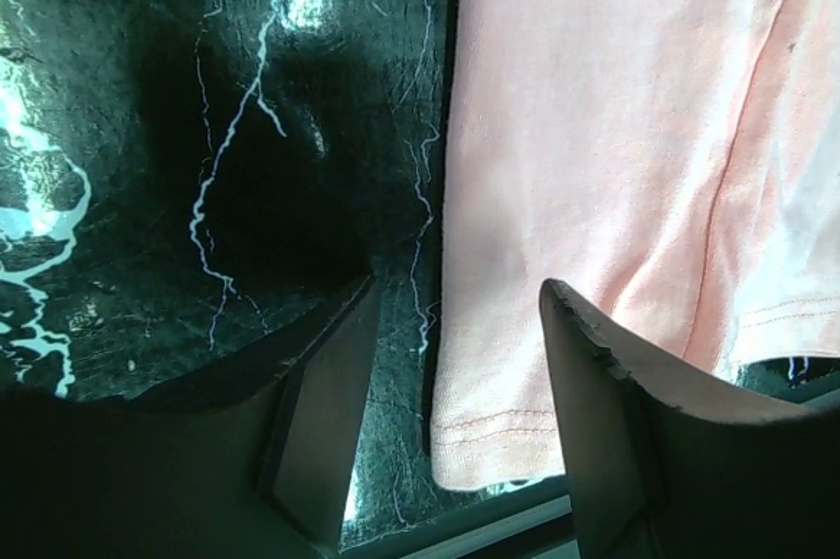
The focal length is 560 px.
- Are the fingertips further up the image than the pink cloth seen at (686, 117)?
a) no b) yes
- a) no
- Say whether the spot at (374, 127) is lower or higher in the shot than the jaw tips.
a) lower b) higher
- b) higher
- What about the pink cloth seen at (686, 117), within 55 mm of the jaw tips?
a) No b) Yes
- a) No
